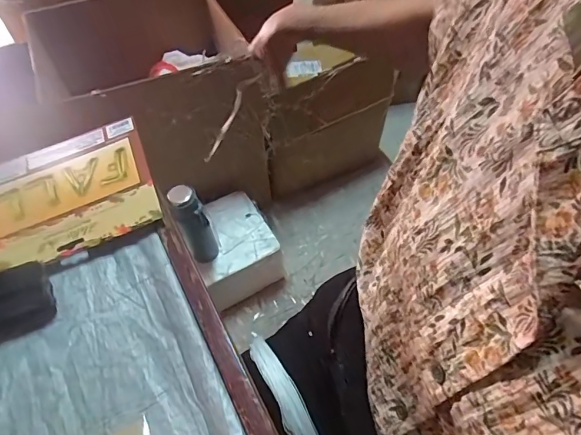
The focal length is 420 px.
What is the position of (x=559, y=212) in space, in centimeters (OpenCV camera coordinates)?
(11.7, -0.2, 17.8)

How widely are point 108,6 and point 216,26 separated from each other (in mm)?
355

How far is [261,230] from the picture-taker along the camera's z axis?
1100 millimetres

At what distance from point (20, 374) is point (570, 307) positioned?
42.3 cm

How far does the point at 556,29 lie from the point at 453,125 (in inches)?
2.89

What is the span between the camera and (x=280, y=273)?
1191 millimetres

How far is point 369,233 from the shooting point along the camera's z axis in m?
0.43

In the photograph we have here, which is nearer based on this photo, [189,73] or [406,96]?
[189,73]

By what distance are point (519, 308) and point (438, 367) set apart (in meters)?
0.07

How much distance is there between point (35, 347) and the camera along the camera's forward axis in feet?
1.27

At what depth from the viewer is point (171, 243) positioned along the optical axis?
1.416 ft

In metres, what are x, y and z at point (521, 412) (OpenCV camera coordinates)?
(0.114, 0.097, 0.203)

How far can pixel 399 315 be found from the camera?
0.32m

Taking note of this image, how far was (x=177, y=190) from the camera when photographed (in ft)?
2.89

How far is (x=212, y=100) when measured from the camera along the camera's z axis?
0.94m

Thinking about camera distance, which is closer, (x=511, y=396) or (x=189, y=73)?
(x=511, y=396)

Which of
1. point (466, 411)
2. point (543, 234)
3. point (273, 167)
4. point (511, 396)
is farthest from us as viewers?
point (273, 167)

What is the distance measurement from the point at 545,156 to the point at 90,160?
456 mm

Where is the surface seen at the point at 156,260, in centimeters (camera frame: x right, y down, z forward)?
(-13.5, 4.3, 42.2)

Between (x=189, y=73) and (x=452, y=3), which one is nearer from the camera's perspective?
(x=452, y=3)

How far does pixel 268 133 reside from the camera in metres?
1.10

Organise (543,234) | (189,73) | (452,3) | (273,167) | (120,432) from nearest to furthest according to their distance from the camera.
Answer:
(543,234), (120,432), (452,3), (189,73), (273,167)

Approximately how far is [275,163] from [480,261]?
984mm
